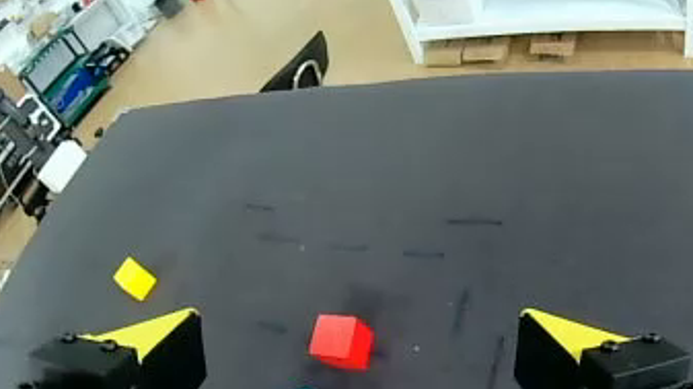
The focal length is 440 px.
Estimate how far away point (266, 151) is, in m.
0.493
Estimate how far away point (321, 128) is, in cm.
48.1
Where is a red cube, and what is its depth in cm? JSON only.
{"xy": [342, 338], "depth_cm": 26.9}
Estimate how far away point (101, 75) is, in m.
3.672
